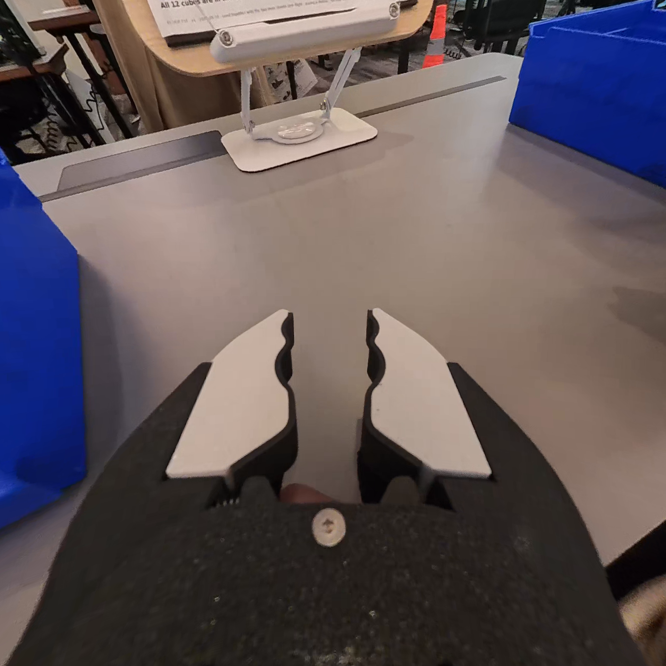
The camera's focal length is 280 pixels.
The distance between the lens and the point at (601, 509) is 14.2 centimetres.
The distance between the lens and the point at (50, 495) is 14.2 centimetres.
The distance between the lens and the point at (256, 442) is 6.7 centimetres.
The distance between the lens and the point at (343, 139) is 42.8 centimetres.
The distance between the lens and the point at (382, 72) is 318.1 centimetres.
